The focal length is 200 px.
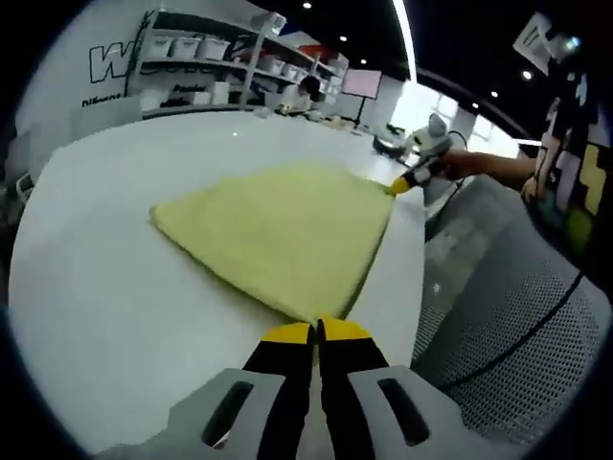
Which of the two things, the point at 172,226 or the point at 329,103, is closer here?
the point at 172,226

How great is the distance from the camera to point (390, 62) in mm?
3710

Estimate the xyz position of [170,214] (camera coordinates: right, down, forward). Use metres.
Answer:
(-0.155, -0.017, 0.186)

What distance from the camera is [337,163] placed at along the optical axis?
0.526 metres

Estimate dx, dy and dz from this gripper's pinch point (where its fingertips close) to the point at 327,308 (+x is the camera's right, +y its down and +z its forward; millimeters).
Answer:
(15, 11, 27)

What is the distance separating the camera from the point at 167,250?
0.513 feet

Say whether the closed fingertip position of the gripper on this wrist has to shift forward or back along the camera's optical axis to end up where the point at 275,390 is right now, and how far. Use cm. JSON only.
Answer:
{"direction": "back", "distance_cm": 7.5}

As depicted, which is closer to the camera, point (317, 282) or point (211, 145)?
point (317, 282)

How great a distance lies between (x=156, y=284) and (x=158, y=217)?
0.291 feet

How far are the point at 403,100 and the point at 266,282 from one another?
6.074 m

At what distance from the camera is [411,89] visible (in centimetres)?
408.4

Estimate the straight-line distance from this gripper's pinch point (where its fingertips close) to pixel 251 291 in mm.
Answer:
48

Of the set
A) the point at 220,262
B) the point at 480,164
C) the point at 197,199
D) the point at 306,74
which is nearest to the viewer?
the point at 220,262

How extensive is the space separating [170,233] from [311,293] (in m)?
0.150

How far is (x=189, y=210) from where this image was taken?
198 millimetres

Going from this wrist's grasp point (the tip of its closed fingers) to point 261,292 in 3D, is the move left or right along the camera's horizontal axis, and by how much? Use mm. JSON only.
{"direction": "left", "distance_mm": 36}

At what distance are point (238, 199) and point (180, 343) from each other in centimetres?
17.9

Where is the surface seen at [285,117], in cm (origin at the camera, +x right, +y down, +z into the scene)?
(-17.9, -79.3, 127.4)

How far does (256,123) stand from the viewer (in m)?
0.811

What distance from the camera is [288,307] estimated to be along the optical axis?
0.467ft

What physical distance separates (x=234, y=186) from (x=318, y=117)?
1419 mm

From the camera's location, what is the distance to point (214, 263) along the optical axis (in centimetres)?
15.6

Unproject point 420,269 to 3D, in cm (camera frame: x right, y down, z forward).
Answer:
(14.0, 5.1, 23.3)

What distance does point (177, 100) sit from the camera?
151.1 centimetres

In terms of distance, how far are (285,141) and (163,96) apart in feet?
6.899

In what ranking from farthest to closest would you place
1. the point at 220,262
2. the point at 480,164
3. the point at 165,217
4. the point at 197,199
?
the point at 480,164
the point at 197,199
the point at 165,217
the point at 220,262
